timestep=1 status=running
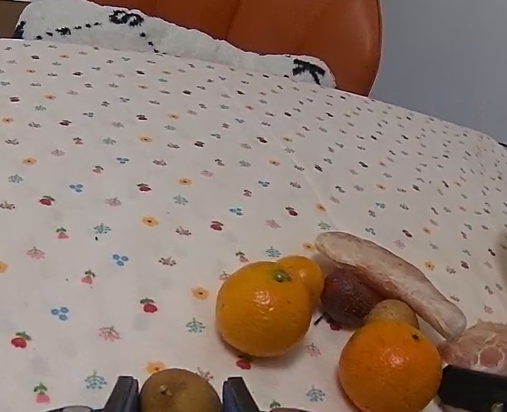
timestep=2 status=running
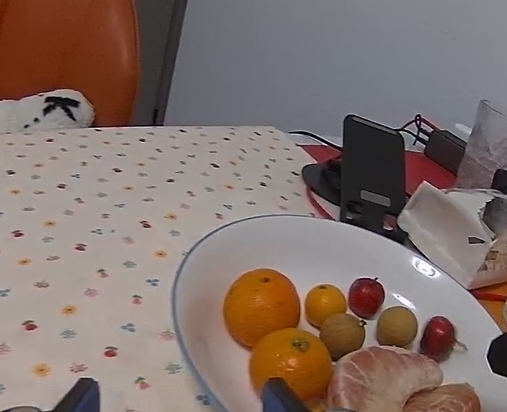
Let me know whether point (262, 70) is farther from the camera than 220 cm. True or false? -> false
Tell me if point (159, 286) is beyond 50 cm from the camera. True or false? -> false
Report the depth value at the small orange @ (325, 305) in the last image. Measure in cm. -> 28.1 cm
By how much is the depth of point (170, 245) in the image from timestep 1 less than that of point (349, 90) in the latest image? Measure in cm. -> 89.1 cm
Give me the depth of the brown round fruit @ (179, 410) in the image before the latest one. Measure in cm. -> 14.1 cm
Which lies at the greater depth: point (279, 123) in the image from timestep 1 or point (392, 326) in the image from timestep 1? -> point (279, 123) in the image from timestep 1
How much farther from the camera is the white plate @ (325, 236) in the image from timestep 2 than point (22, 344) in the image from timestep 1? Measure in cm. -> 16.3 cm
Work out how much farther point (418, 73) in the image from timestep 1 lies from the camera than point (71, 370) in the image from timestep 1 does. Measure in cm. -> 130.5 cm
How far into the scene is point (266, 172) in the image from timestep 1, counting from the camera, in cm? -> 33.1 cm
